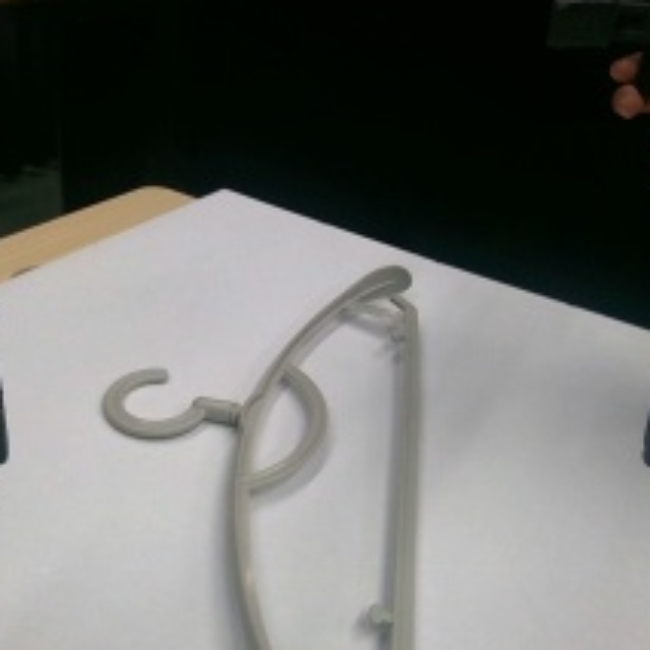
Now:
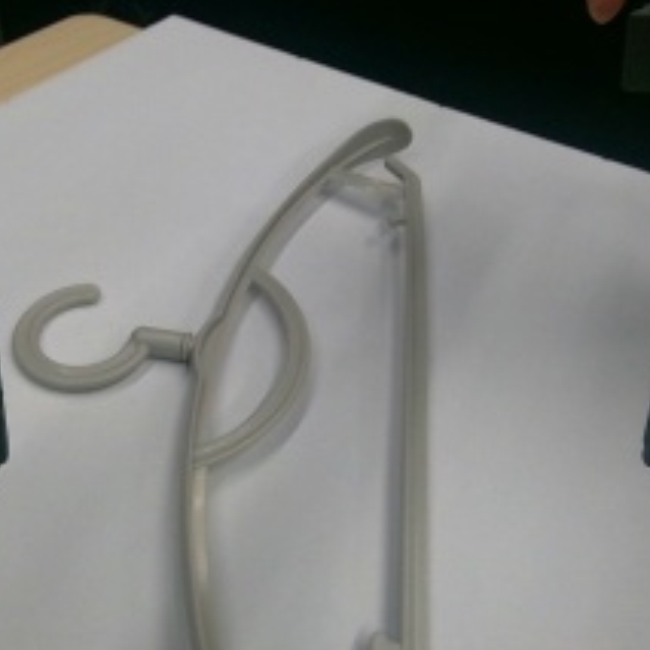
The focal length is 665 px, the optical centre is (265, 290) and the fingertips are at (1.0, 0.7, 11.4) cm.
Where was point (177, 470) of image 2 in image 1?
[227, 493]
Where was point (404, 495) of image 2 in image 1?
[399, 522]
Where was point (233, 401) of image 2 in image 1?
[269, 451]
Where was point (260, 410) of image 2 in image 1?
[291, 456]
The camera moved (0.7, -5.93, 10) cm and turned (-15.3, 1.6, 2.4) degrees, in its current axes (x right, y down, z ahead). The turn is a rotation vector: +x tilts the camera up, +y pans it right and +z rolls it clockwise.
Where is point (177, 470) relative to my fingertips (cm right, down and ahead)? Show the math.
In image 1: (227, 493)
Lens distortion: small
Corrected for the turn = (227, 493) rotated by (15.3, -1.6, -2.4) degrees = (215, 311)
Shift in y = 311 - 470 = -159 px
Pixels from centre = 311 - 290 = 21 px
Depth = (focal length * move down - pixels from centre * move ahead) / shift = (665 * (-5.93) - 21 * 10) / (-159) = (-3943.45 - 210) / (-159) = -4153.45 / (-159) = 26.1 cm
Right of the camera = (x - centre x) * depth / focal length = (177 - 265) * 26.1 / 665 = -3.5 cm
Down from the camera = (y - centre y) * depth / focal length = (470 - 290) * 26.1 / 665 = 7.1 cm
Offset = (right, down, depth) - fingertips = (-3.5, 7.1, 26.1) - (1.0, 0.7, 11.4) = (-4.5, 6.4, 14.7) cm
If I closed now, would that point be between the fingertips? no
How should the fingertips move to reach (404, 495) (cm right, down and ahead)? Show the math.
In image 1: (399, 522)
Lens distortion: small
Corrected for the turn = (399, 522) rotated by (15.3, -1.6, -2.4) degrees = (379, 330)
Shift in y = 330 - 495 = -165 px
Pixels from centre = 330 - 290 = 40 px
Depth = (focal length * move down - pixels from centre * move ahead) / shift = (665 * (-5.93) - 40 * 10) / (-165) = (-3943.45 - 400) / (-165) = -4343.45 / (-165) = 26.3 cm
Right of the camera = (x - centre x) * depth / focal length = (404 - 265) * 26.3 / 665 = 5.5 cm
Down from the camera = (y - centre y) * depth / focal length = (495 - 290) * 26.3 / 665 = 8.1 cm
Offset = (right, down, depth) - fingertips = (5.5, 8.1, 26.3) - (1.0, 0.7, 11.4) = (4.5, 7.4, 14.9) cm
If I closed now, would that point be between the fingertips? no
